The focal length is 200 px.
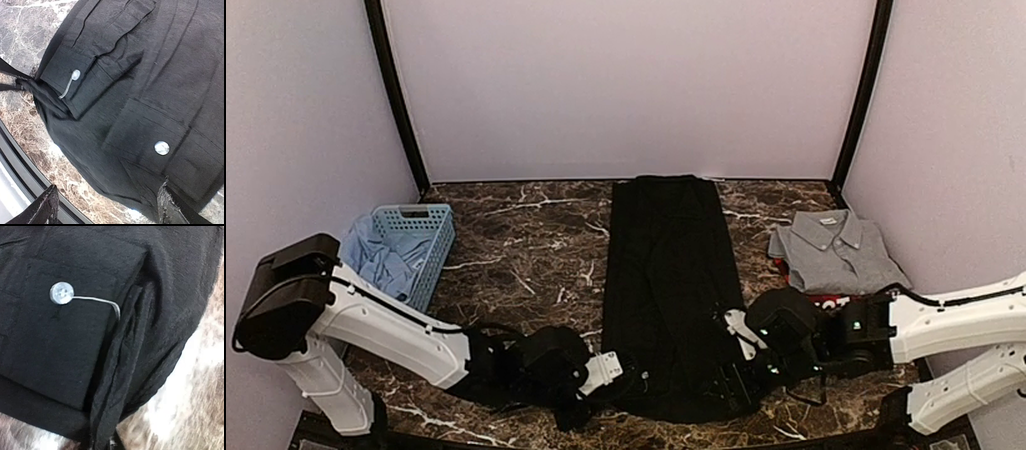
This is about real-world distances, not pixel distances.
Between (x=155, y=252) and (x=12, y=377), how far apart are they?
0.107 m

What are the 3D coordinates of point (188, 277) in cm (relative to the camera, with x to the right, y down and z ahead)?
(4.6, -3.5, 10.9)

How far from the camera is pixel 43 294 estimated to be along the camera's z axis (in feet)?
0.329

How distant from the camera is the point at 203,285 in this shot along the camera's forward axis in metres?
0.113

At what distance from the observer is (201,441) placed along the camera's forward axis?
98mm

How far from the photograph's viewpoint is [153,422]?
0.100m

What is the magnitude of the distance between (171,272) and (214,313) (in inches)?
1.50

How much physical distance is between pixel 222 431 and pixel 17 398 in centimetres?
12.1

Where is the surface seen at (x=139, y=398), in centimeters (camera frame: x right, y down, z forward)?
(1.4, 3.1, 9.8)

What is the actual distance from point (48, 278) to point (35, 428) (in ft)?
0.276

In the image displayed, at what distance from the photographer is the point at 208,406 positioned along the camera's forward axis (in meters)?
0.102

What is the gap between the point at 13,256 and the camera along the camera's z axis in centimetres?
10.5

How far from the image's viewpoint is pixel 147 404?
0.102 m

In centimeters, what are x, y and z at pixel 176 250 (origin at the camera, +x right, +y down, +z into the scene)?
(4.1, -5.4, 11.1)

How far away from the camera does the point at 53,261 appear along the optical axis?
10.3 cm

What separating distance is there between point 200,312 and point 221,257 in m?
0.053

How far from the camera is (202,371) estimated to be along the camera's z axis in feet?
0.347

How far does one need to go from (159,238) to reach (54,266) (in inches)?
2.62
